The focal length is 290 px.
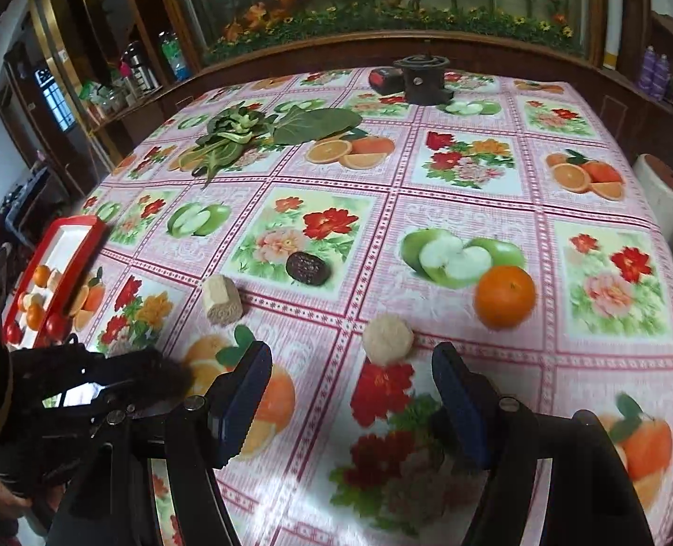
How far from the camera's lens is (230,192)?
0.27m

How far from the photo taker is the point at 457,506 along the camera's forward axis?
97 millimetres

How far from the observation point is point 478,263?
0.17 metres

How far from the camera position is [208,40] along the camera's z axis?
3.201ft

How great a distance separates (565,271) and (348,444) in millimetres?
173

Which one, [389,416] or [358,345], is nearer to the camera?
[389,416]

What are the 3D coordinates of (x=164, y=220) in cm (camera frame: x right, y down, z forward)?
(-19.2, -5.8, 27.8)

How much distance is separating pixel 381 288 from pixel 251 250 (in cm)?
10.7

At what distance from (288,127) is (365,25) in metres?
0.94

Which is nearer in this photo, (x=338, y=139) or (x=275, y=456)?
(x=275, y=456)

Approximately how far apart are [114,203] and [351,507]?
0.49 metres

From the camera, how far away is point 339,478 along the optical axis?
4.73 inches

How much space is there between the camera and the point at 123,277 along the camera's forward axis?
0.24 metres

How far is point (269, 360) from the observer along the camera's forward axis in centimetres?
11.7

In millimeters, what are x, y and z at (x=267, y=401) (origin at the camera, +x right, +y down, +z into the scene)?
(-40, 74, 151)

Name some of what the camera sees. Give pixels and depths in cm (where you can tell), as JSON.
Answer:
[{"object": "red tray", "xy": [83, 228]}, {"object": "white cylinder", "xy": [656, 188]}, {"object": "round pale chunk", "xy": [388, 339], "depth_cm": 13.2}]

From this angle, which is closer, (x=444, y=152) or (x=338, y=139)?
(x=444, y=152)

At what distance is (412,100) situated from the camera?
0.32m
